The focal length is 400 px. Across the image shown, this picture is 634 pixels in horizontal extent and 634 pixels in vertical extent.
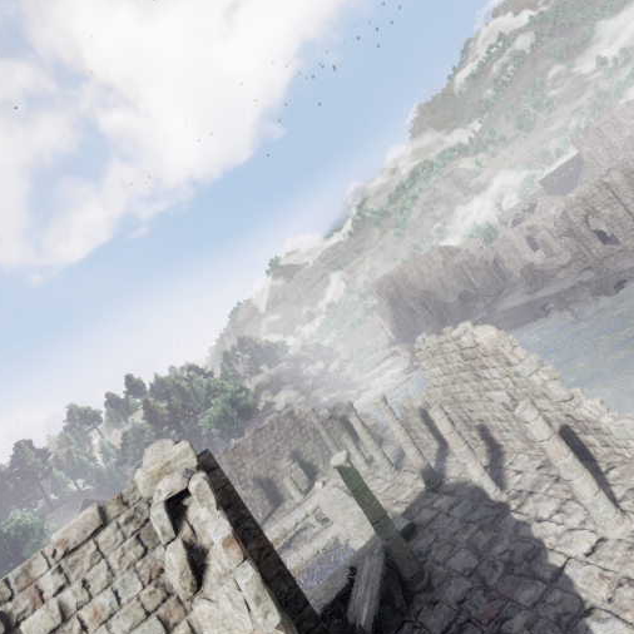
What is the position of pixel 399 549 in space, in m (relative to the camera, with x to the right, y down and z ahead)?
(2.19, 6.36, 11.49)

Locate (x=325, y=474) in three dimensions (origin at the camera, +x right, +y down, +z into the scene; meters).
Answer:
(0.40, 10.05, 26.31)

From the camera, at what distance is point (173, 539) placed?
4463 mm

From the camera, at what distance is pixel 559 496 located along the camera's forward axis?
460 inches

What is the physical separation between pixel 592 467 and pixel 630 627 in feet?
16.1

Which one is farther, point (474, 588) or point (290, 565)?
point (290, 565)

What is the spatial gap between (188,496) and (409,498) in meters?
13.9

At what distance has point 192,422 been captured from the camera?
7630 cm

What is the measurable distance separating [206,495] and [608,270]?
1575 inches

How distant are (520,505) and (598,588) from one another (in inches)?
139

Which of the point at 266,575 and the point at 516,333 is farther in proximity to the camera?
the point at 516,333

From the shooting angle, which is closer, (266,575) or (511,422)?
(266,575)

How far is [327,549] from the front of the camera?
17.6m

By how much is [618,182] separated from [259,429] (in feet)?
117

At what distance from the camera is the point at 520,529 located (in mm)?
11423

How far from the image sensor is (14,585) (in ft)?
21.3

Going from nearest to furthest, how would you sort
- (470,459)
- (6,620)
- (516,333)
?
(6,620), (470,459), (516,333)

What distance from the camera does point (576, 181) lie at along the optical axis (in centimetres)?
7978

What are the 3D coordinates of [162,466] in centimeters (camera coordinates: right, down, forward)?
(-202, 193, 517)

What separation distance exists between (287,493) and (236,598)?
24.4 m

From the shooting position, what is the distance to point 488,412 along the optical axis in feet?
50.3

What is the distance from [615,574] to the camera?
8789mm

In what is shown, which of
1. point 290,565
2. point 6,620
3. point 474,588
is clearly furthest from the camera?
point 290,565
